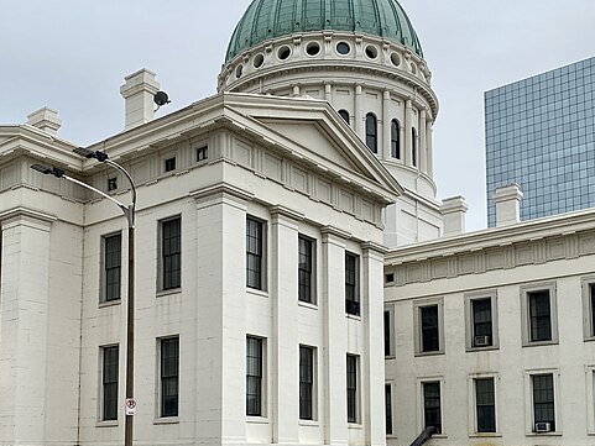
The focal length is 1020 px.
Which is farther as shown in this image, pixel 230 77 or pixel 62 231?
pixel 230 77

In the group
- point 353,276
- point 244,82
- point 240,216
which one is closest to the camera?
point 240,216

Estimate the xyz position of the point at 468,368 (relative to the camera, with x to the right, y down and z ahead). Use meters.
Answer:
(8.21, 7.02, 48.91)

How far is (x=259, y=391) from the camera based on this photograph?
34235 mm

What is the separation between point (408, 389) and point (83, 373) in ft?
65.4

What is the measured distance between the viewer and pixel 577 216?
4516cm

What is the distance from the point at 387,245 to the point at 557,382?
1678cm

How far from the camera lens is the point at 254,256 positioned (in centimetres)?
3513

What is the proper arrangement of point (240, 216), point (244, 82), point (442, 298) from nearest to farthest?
point (240, 216) < point (442, 298) < point (244, 82)

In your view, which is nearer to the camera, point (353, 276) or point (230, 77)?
point (353, 276)

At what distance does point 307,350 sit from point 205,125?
934 centimetres

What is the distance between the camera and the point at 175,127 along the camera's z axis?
34.5 m

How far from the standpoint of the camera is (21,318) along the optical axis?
34878 mm

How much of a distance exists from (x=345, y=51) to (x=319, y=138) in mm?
29533

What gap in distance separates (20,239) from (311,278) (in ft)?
34.6

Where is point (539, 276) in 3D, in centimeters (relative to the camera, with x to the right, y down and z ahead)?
(1104, 242, 4651)

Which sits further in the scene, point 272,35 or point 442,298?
point 272,35

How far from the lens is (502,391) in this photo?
47.6 meters

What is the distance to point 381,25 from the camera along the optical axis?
68607 millimetres

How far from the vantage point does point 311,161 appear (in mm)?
37275

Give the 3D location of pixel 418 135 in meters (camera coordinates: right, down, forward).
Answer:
(8.04, -5.82, 68.04)

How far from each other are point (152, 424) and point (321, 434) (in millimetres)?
6447

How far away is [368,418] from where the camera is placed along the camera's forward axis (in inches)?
1551
